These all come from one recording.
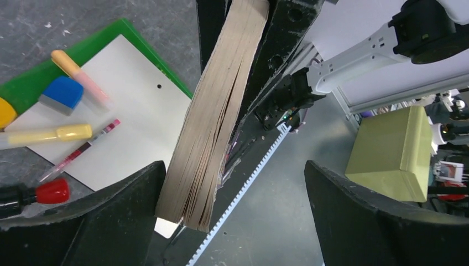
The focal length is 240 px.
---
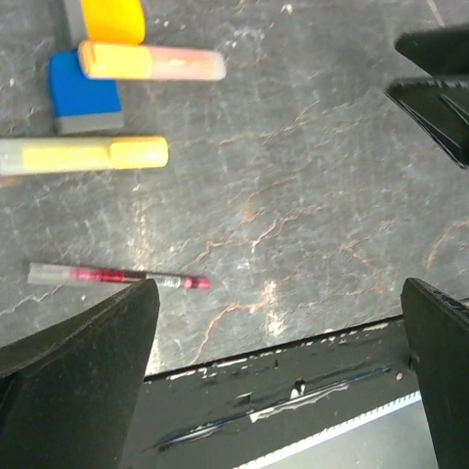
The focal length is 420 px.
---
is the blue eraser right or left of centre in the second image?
left
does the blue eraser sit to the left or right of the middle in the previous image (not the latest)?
left
